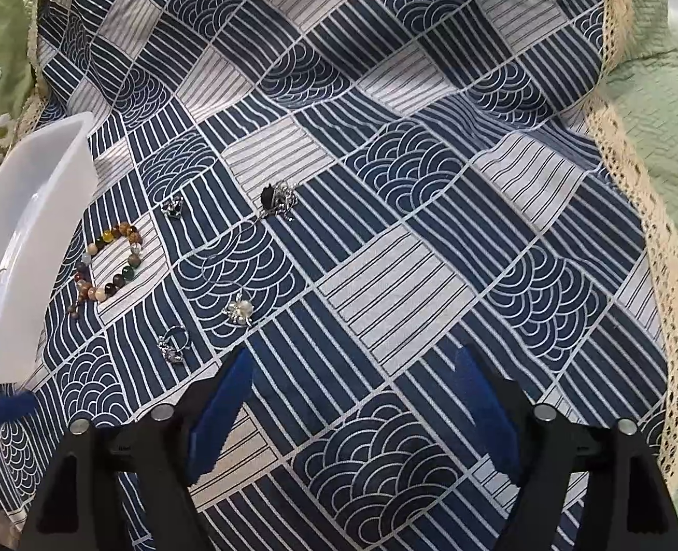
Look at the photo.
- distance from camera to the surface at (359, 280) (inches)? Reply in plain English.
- The surface at (359, 280) is at a depth of 7.6 inches.
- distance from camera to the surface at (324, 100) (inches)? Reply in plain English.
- The surface at (324, 100) is at a depth of 10.5 inches.
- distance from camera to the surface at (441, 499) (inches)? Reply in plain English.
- The surface at (441, 499) is at a depth of 5.3 inches.
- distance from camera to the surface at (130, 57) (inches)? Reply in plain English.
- The surface at (130, 57) is at a depth of 9.5 inches.
